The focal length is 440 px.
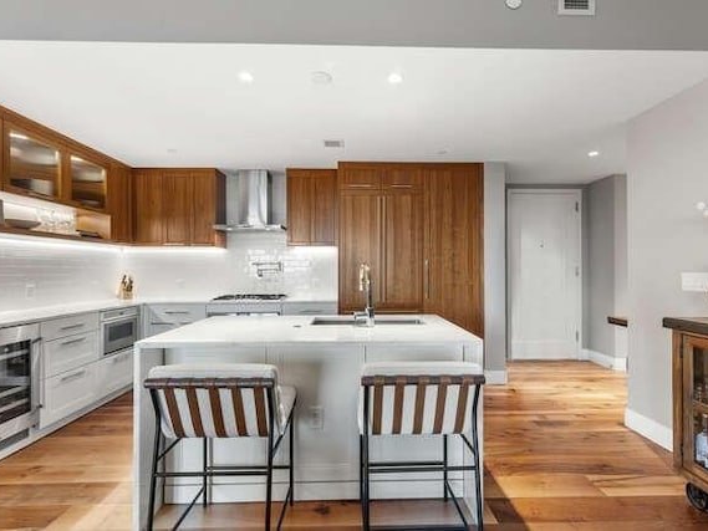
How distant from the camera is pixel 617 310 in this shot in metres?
5.32

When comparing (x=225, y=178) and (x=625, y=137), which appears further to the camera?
(x=225, y=178)

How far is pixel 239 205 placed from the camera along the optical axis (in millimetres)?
5274

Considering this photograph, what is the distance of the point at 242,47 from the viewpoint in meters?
2.32

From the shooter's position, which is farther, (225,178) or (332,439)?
(225,178)

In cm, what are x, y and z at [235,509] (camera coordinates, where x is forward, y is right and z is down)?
(236, -63, 131)

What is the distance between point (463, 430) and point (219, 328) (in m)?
1.48

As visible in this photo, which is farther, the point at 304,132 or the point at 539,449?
the point at 304,132

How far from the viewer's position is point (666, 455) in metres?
2.92

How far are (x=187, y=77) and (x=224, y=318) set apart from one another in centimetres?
157

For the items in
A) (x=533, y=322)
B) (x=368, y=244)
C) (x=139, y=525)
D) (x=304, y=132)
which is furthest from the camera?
(x=533, y=322)

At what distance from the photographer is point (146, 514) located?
220cm

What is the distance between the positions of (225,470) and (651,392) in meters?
3.00

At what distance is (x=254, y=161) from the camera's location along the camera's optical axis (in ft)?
15.8

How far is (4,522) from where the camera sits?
2.25 m

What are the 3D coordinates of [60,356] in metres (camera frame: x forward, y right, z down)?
(3.46, -2.29, 0.71)

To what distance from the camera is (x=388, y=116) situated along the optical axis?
332 centimetres

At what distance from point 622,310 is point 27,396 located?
6.02 metres

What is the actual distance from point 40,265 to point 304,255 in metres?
2.66

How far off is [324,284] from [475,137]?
2.59 meters

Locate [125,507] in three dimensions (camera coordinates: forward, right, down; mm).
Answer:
(2375, -1228, 1303)

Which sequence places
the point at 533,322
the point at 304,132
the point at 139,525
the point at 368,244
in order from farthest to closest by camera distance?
the point at 533,322
the point at 368,244
the point at 304,132
the point at 139,525

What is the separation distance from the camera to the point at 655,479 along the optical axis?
2.61 metres
